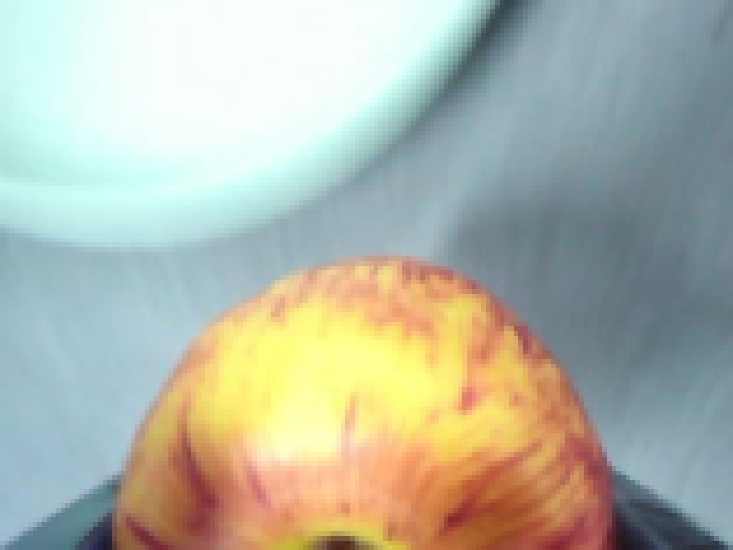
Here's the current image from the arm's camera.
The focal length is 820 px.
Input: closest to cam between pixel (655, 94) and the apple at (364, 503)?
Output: the apple at (364, 503)
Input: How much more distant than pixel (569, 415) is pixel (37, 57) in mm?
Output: ~118 millimeters
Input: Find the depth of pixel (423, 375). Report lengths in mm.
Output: ~89 millimeters
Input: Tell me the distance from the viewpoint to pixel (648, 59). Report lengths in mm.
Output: ~200 millimeters
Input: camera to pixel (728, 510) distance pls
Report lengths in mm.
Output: ~205 millimeters
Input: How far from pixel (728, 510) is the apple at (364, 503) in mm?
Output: ~154 millimeters
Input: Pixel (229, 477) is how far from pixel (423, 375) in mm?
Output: ~24 millimeters
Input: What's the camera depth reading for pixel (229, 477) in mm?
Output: ~88 millimeters
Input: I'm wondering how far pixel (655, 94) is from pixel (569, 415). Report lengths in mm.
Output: ~129 millimeters
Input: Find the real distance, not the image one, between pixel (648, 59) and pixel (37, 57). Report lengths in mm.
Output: ~151 millimeters
